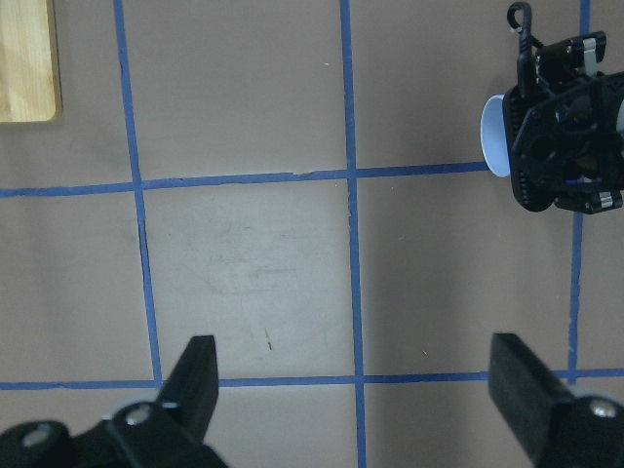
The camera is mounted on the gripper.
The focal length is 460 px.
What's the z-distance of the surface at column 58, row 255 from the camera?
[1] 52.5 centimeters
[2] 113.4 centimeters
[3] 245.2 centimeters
1
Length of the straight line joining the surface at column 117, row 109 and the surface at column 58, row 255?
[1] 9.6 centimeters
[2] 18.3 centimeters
2
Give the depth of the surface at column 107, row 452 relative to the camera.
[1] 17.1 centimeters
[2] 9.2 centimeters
2
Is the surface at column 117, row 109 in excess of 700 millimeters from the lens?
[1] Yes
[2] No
2
